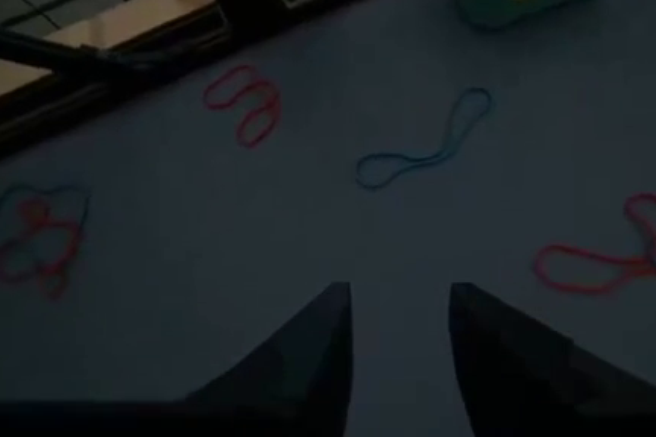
How much do the fingers need to go left or right to get in line with the teal basket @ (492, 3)? That's 0.110 meters to the right.
The teal basket — how far ahead of the fingertips along the approach axis? Roughly 0.392 meters ahead of the tips.
up or down in the picture so the gripper points at the teal basket Up, in the camera frame.
